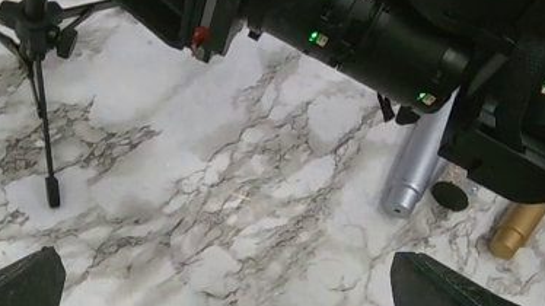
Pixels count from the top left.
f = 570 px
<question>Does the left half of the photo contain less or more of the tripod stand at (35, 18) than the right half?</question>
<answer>More.</answer>
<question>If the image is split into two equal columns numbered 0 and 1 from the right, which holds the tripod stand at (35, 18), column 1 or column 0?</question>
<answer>Column 1.</answer>
